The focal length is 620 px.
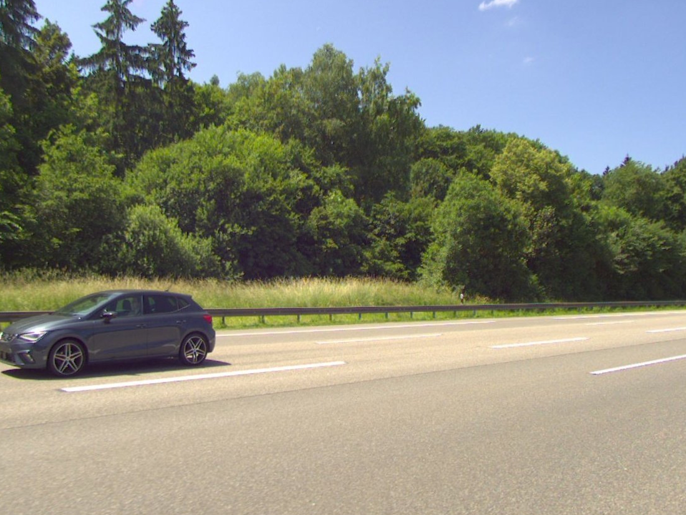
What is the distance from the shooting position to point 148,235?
110 feet

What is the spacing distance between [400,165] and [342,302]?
30615 millimetres

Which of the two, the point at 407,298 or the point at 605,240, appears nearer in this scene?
the point at 407,298

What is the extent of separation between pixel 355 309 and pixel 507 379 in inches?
701

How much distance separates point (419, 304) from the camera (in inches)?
1508

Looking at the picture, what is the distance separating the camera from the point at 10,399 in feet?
25.0

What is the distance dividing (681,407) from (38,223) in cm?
3296

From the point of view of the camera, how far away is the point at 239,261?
3952 cm

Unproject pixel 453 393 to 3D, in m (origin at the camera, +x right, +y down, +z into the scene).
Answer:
(1.58, 1.90, 9.19)

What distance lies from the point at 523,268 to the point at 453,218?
29.2 feet

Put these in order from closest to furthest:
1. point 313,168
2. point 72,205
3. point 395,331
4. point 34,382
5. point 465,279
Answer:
1. point 34,382
2. point 395,331
3. point 72,205
4. point 465,279
5. point 313,168

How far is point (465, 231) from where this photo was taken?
47803mm

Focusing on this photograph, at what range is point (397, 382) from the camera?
10.0 meters

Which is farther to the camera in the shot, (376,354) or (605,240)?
(605,240)

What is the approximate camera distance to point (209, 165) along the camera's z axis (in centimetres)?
4012

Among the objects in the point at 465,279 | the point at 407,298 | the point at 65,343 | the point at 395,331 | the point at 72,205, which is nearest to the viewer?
the point at 65,343

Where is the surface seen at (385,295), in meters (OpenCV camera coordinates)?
(2.38, 2.15, 36.39)

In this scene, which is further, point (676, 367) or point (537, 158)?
point (537, 158)

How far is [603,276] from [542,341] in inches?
1873

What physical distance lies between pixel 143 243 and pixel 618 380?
27.8 meters

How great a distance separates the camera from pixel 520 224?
159 feet

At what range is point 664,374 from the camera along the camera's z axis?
39.1 feet

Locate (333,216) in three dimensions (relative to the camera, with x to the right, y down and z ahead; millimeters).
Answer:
(-851, -3041, 48512)
